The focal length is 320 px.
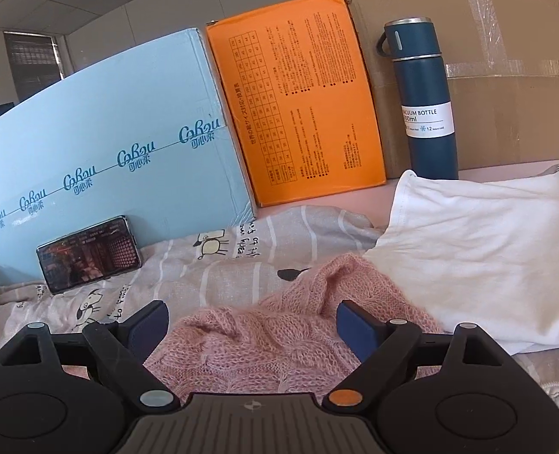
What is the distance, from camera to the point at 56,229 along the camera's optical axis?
1.274ft

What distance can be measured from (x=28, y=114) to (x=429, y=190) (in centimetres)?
51.8

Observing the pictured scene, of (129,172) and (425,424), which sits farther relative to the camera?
(129,172)

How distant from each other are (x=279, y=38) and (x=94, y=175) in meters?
0.317

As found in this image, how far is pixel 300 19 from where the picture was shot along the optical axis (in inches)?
14.81

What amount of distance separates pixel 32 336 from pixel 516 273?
0.269 m

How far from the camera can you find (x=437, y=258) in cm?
22.1

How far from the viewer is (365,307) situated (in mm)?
178

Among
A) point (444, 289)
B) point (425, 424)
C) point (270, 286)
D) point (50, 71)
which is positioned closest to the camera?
point (425, 424)

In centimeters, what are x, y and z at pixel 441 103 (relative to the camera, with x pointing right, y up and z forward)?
(19.9, 14.8, 33.4)

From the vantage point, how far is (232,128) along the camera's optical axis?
430 mm

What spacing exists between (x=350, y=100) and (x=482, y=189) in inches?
8.69

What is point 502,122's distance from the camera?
0.394 meters

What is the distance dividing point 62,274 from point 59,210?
9.6cm

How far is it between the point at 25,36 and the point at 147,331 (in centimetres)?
456.2

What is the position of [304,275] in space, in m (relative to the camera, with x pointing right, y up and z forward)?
(0.017, -0.032, 0.209)

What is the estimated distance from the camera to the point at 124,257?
40.3 cm

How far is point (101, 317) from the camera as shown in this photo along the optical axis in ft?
0.936

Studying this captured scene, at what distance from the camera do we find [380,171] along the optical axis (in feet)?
1.495

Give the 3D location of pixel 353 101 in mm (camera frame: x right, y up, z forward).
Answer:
(106, 175, 419)

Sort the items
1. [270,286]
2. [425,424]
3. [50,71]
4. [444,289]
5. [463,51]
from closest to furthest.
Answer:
1. [425,424]
2. [444,289]
3. [270,286]
4. [463,51]
5. [50,71]

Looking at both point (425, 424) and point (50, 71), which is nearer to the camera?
point (425, 424)

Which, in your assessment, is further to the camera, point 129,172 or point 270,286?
point 129,172
